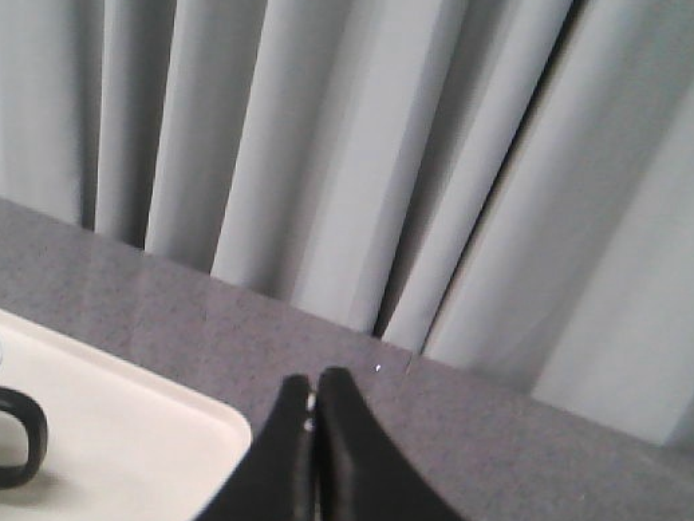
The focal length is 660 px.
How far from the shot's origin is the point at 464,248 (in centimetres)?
62.8

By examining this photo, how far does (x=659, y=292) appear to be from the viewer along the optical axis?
0.62m

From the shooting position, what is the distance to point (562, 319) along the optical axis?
2.187 ft

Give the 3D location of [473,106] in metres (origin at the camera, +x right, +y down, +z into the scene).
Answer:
(0.111, -0.136, 0.586)

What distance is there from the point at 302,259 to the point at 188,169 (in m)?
0.15

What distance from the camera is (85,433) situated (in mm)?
450

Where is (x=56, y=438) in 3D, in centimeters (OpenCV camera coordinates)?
(-19.5, 11.9, 44.0)

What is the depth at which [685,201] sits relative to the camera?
1.937 feet

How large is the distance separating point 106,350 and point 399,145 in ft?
1.01

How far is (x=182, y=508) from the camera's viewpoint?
41.7cm

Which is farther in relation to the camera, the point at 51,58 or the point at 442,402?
the point at 51,58

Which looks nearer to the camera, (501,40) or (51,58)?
(501,40)

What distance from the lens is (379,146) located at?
602 mm

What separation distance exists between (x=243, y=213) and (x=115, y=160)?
0.15 m

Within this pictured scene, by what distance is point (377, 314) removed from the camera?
0.68m

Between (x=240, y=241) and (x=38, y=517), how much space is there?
0.35 metres

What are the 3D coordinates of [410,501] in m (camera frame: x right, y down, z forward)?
(0.007, 0.027, 0.075)

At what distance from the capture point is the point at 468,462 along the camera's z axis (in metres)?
0.54

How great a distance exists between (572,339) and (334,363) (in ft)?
0.80

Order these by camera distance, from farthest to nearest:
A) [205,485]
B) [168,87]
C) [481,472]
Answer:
[168,87], [481,472], [205,485]

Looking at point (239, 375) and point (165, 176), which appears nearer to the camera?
point (239, 375)

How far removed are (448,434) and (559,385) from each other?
0.605 ft

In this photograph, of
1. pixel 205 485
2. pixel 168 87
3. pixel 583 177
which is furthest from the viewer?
pixel 168 87
